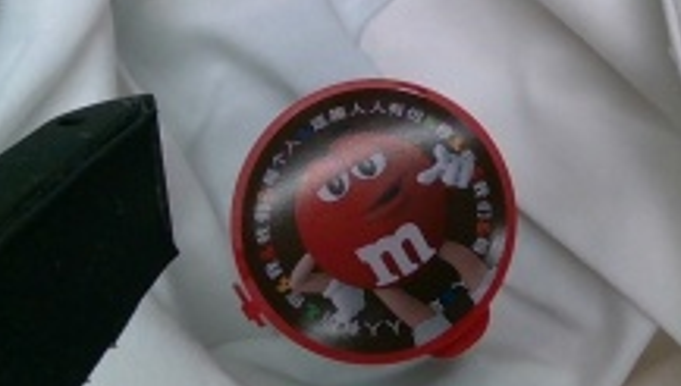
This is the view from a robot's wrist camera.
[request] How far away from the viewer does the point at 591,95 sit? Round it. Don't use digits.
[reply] nine inches
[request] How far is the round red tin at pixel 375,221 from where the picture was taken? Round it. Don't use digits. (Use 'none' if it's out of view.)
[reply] six inches
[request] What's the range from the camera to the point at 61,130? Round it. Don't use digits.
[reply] three inches
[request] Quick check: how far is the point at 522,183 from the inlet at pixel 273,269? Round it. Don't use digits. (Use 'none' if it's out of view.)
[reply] none
